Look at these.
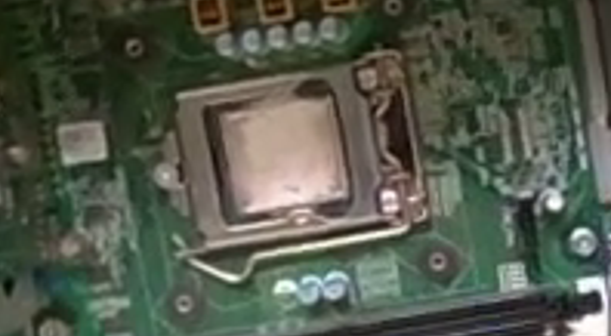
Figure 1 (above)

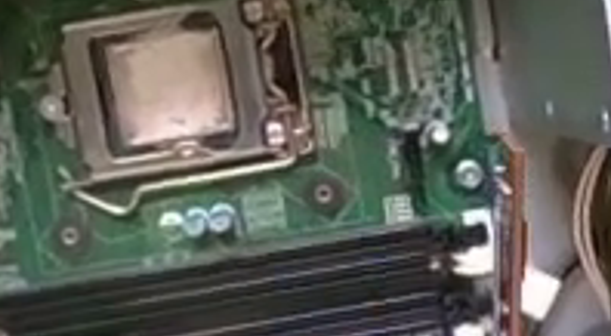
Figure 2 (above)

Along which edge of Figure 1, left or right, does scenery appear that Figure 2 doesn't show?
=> left
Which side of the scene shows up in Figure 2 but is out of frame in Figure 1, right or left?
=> right
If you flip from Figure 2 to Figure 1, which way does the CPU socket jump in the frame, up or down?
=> down
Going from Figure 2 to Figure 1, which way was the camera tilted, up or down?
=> up
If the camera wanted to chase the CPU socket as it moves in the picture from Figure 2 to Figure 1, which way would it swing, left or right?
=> right
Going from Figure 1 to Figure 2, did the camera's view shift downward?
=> yes
